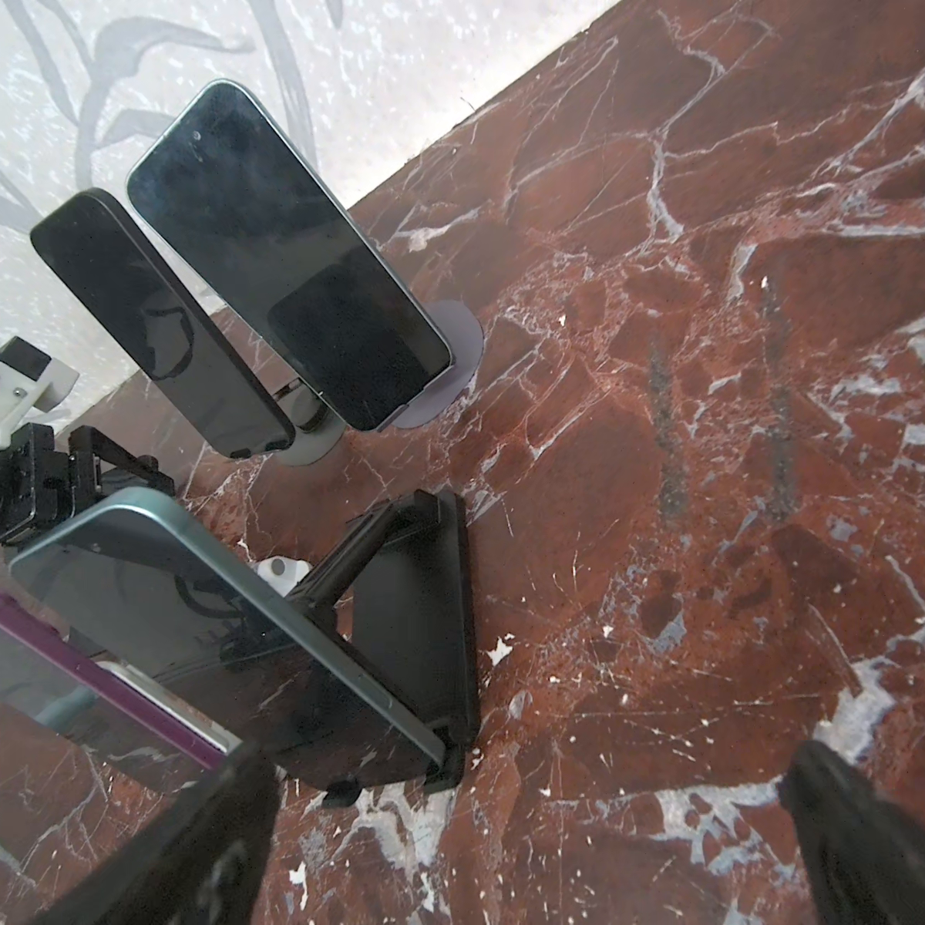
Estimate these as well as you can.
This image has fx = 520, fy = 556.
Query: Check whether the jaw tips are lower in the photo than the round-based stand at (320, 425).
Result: Yes.
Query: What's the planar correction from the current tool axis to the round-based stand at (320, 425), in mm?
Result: It's 139 millimetres left and 54 millimetres down.
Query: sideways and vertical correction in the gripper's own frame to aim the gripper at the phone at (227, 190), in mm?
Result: It's 126 millimetres left and 86 millimetres up in the gripper's frame.
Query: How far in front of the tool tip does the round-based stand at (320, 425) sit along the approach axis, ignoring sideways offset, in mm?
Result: That'd be 279 millimetres.
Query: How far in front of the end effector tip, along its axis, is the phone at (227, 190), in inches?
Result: It's 7.6 inches.
